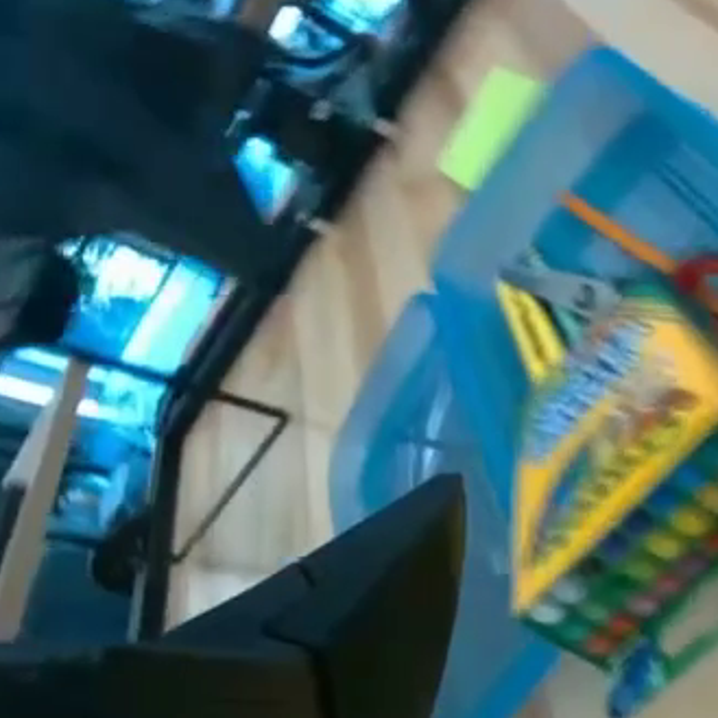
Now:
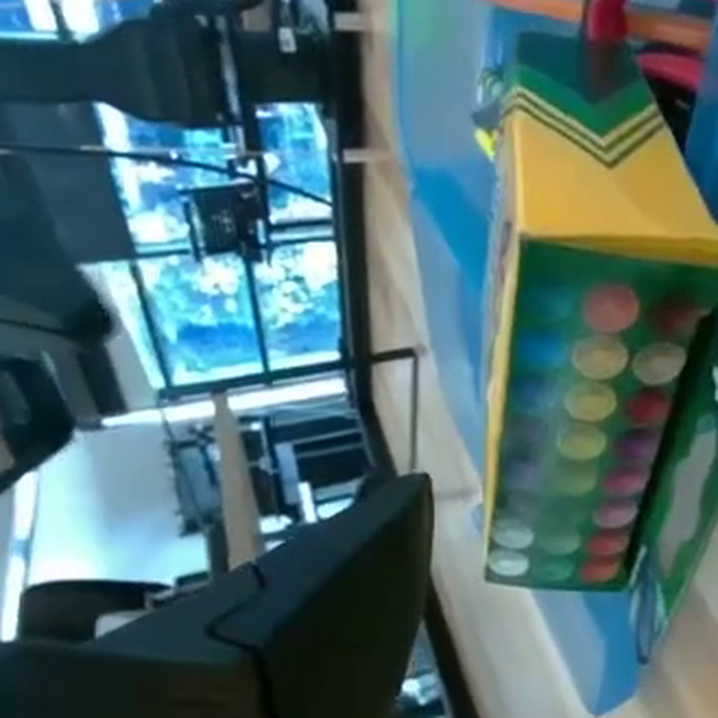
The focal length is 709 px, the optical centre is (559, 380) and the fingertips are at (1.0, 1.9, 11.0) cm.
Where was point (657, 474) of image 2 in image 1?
[690, 586]
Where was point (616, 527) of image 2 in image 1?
[637, 614]
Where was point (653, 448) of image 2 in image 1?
[700, 568]
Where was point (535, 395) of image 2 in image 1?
[661, 501]
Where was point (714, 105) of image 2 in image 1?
out of view
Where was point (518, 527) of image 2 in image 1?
[576, 584]
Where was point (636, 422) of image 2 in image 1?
[706, 546]
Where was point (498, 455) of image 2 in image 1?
[603, 529]
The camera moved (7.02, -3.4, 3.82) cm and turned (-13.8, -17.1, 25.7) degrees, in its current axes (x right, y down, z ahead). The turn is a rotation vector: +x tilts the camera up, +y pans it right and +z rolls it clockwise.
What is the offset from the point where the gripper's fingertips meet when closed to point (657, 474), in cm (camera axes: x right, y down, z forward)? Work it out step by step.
Same point in image 1: (690, 586)
Lens distortion: small
With the camera's turn undone = (690, 586) rotated by (13.8, 17.1, -25.7) degrees = (963, 295)
Shift in x = 963 − 657 = 306 px
Pixels from centre = 963 − 559 = 404 px
Depth = (focal length × move right − pixels from centre × move ahead) ÷ shift = (709 × 7.02 − 404 × 3.82) ÷ 306 = (4977.18 − 1543.28) ÷ 306 = 3433.9 ÷ 306 = 11.2 cm
Right of the camera = (x − centre x) × depth ÷ focal length = (657 − 559) × 11.2 ÷ 709 = 1.5 cm
Down from the camera = (y − centre y) × depth ÷ focal length = (474 − 380) × 11.2 ÷ 709 = 1.5 cm
Offset = (right, down, depth) − fingertips = (1.5, 1.5, 11.2) − (1.0, 1.9, 11.0) = (0.5, -0.4, 0.2) cm
Between the fingers? yes
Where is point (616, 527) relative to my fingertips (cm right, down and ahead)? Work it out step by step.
Same point in image 1: (637, 614)
Lens distortion: small
With the camera's turn undone = (637, 614) rotated by (13.8, 17.1, -25.7) degrees = (915, 345)
Shift in x = 915 − 616 = 299 px
Pixels from centre = 915 − 559 = 356 px
Depth = (focal length × move right − pixels from centre × move ahead) ÷ shift = (709 × 7.02 − 356 × 3.82) ÷ 299 = (4977.18 − 1359.92) ÷ 299 = 3617.26 ÷ 299 = 12.1 cm
Right of the camera = (x − centre x) × depth ÷ focal length = (616 − 559) × 12.1 ÷ 709 = 1.0 cm
Down from the camera = (y − centre y) × depth ÷ focal length = (527 − 380) × 12.1 ÷ 709 = 2.5 cm
Offset = (right, down, depth) − fingertips = (1.0, 2.5, 12.1) − (1.0, 1.9, 11.0) = (0.0, 0.6, 1.1) cm
Between the fingers? maybe
